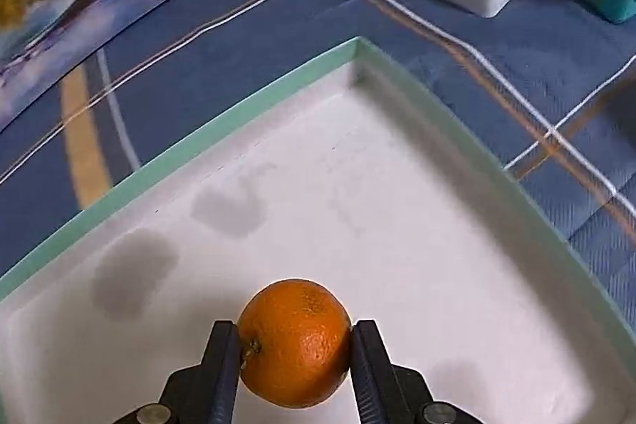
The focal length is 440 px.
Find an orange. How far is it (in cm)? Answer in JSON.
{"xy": [293, 331], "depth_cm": 11.3}
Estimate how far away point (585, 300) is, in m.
0.143
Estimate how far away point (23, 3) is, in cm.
28.6
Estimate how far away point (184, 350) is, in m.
0.203
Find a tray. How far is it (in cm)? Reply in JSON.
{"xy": [341, 177], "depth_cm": 21.8}
